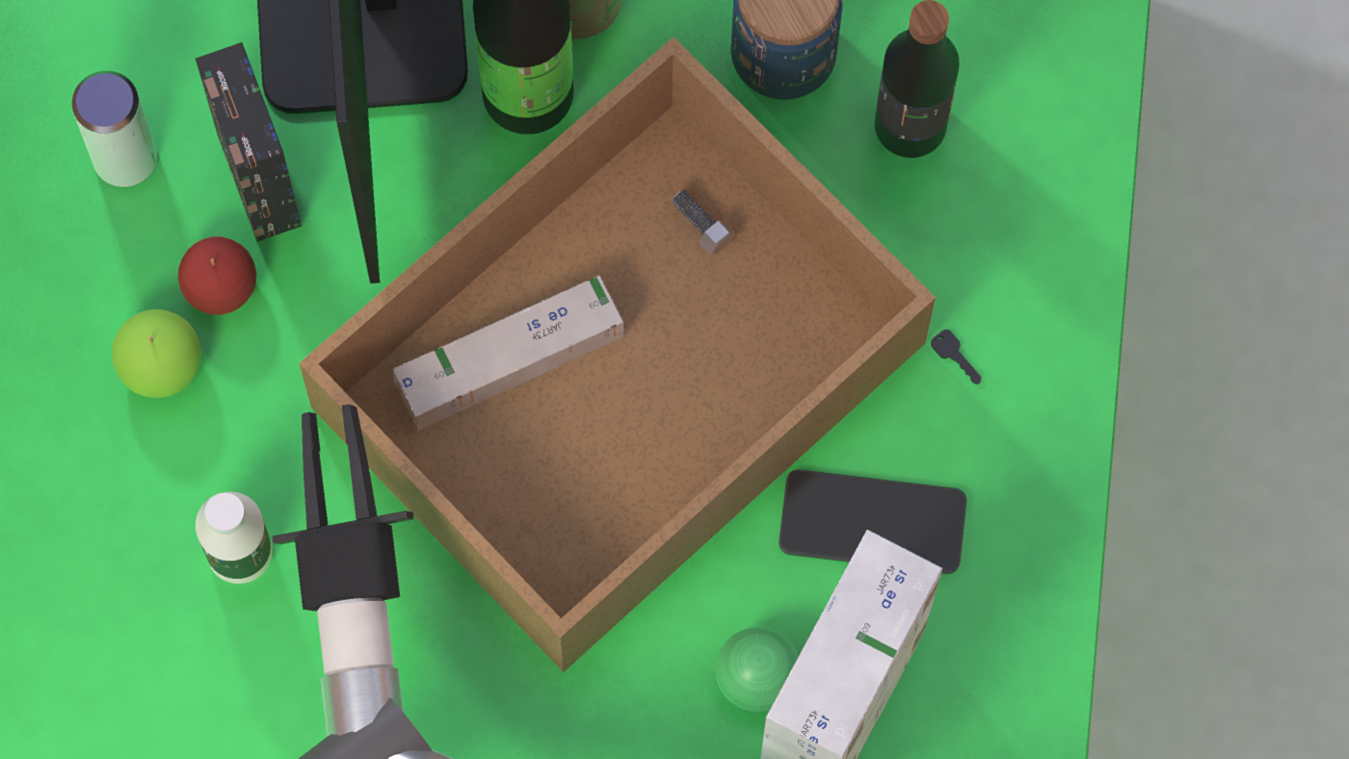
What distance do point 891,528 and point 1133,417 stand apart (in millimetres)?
773

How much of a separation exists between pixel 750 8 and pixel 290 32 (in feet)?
1.30

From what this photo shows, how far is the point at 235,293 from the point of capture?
322.5 centimetres

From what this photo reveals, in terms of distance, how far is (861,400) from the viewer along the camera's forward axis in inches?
127.80

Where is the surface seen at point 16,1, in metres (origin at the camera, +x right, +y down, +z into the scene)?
(-0.547, -0.315, 3.346)

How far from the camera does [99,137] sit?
3184 mm

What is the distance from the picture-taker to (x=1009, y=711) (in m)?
3.18

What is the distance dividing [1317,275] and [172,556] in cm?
131.0

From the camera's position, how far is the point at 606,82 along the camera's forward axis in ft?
10.92

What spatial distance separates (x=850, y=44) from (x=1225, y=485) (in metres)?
0.79

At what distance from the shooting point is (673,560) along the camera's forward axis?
3.17 meters

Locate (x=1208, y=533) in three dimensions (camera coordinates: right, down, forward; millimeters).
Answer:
(517, 149, 3895)

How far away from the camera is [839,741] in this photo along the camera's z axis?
9.707 feet

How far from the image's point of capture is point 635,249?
3.28m
